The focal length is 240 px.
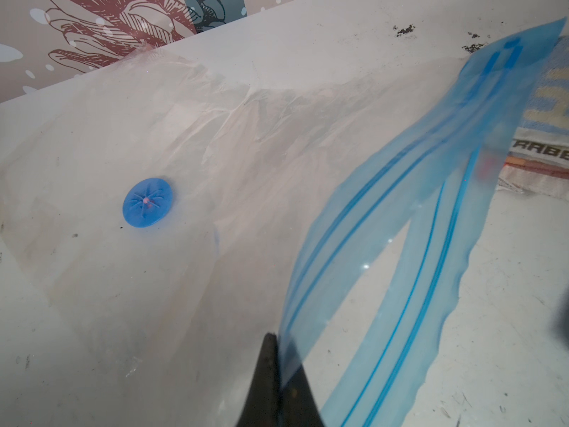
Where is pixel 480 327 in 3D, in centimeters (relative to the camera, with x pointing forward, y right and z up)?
(18.9, 14.9, -8.1)

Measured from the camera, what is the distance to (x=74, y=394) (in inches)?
7.65

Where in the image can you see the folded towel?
(561,159)

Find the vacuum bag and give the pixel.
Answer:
[398, 207]

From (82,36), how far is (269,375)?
0.496 metres

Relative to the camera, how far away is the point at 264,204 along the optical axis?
24.3cm

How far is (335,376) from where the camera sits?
0.187m

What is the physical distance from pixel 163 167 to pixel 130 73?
0.179 meters

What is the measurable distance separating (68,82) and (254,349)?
1.471ft

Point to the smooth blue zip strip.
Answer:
(417, 185)

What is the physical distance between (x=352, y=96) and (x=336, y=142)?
0.215 feet

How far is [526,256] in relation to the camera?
0.206 metres

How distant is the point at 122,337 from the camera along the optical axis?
0.208 metres

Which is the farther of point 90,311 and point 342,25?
point 342,25

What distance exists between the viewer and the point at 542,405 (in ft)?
0.558

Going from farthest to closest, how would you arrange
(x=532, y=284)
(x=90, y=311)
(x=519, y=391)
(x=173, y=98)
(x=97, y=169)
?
(x=173, y=98)
(x=97, y=169)
(x=90, y=311)
(x=532, y=284)
(x=519, y=391)

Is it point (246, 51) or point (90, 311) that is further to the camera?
point (246, 51)

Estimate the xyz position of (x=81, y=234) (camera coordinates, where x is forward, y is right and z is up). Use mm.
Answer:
(249, -217, -21)

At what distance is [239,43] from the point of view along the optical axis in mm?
342

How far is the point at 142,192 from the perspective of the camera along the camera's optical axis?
0.261m
